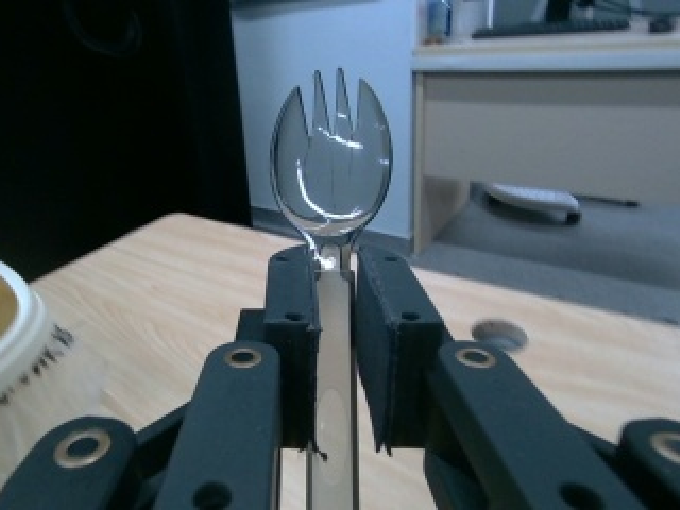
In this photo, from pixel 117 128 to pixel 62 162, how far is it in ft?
0.751

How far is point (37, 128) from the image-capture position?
50.43 inches

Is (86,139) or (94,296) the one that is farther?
(86,139)

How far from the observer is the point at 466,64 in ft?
4.539

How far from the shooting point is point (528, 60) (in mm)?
1297

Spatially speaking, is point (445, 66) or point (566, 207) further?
point (566, 207)

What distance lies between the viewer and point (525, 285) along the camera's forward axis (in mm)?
1548

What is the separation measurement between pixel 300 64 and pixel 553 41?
80.6 cm

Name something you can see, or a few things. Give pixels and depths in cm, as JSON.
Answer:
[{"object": "spork", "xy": [332, 181], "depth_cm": 9.9}]

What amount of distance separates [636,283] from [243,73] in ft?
5.110

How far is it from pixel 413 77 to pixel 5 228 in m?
1.323

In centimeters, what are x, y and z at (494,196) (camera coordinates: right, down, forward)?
(69.0, -26.5, 217.0)

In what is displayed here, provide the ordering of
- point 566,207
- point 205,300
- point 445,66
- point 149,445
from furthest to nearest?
point 566,207 → point 445,66 → point 205,300 → point 149,445

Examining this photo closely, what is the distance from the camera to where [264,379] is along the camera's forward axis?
2.47 inches

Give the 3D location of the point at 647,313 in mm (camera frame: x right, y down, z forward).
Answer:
(867, 167, 1398)

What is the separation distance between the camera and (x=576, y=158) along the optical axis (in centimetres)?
136.1

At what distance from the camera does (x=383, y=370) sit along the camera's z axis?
0.256 ft

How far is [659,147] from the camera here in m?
1.250
